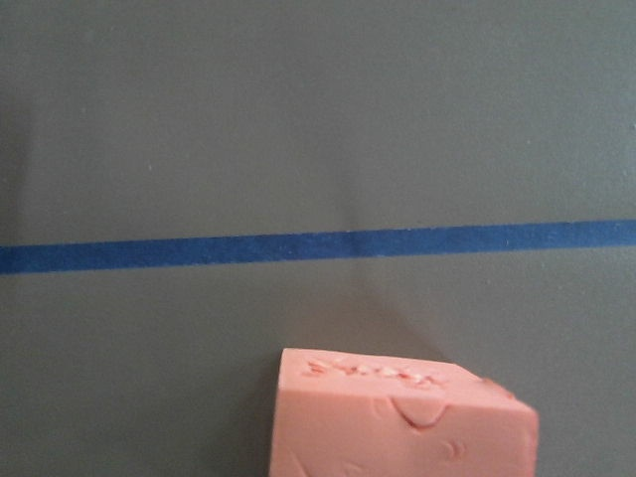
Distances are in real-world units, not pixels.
What distance separates the spot at (408, 416) from the spot at (82, 378)? Reply in plain English.
Answer: approx 11.3 cm
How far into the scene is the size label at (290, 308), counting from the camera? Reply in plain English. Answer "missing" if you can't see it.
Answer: missing
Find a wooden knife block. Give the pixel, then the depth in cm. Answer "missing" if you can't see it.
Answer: missing
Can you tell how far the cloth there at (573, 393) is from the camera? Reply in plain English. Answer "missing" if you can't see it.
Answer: missing
Give a pixel on an orange block, and its distance along the optical axis in cm. Answer "missing" if you can't see it.
Answer: (397, 417), 11.5 cm
